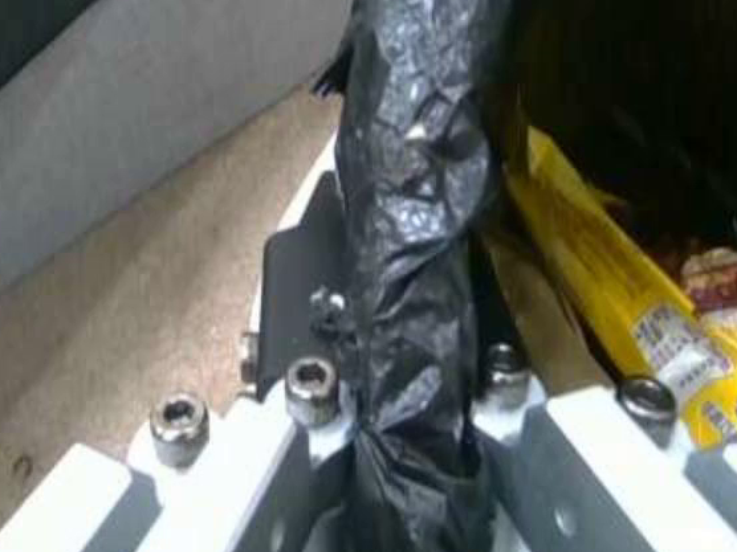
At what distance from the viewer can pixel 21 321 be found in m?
0.519

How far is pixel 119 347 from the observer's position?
0.499 metres

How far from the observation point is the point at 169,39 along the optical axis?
48.7 centimetres

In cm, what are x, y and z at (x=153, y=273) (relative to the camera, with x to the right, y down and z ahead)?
(-18.6, -0.2, 53.1)

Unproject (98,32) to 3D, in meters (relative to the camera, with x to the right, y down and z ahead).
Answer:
(-0.199, -0.135, 0.440)

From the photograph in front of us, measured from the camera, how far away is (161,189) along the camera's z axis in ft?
1.875

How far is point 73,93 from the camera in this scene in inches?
17.99

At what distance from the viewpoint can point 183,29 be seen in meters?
0.490

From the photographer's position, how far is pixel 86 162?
1.657ft

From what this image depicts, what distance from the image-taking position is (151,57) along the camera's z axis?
1.597 ft

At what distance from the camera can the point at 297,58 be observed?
0.598 meters
